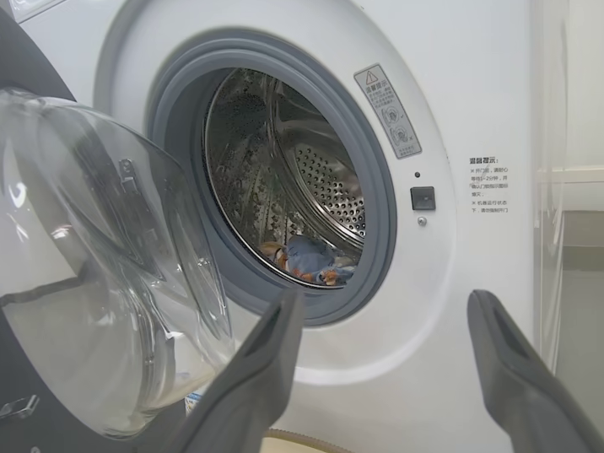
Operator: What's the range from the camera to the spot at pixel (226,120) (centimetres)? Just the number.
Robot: 67.7
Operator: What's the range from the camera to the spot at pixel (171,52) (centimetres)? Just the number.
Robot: 48.6
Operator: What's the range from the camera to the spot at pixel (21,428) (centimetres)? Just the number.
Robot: 22.2
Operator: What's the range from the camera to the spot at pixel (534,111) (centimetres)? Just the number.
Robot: 28.9
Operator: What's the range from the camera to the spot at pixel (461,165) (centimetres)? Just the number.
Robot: 32.7
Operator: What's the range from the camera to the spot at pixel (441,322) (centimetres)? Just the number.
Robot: 39.1
